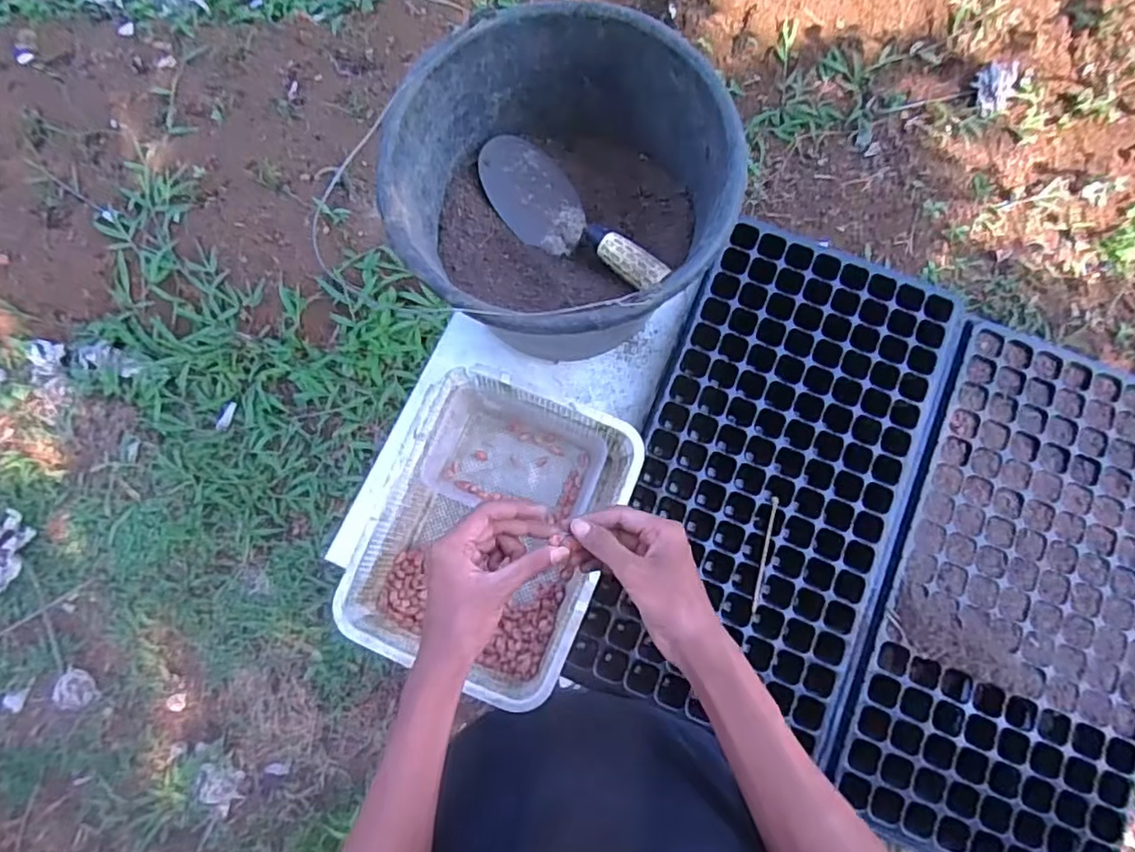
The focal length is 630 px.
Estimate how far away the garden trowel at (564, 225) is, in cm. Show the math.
Edges: (487, 141), (645, 289)
Physical span ≈ 21.5 cm
Span in the image = sqrt((645 - 487)^2 + (289 - 141)^2) = 216 px
Distance from the camera = focal length * physical span / span in the image = 630 * 21.5 / 216 = 62.7 cm
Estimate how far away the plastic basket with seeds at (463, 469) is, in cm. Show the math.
Edges: (579, 405), (463, 692)
Physical span ≈ 31.0 cm
Span in the image = sqrt((579 - 463)^2 + (692 - 405)^2) = 310 px
Distance from the camera = focal length * physical span / span in the image = 630 * 31.0 / 310 = 63.0 cm
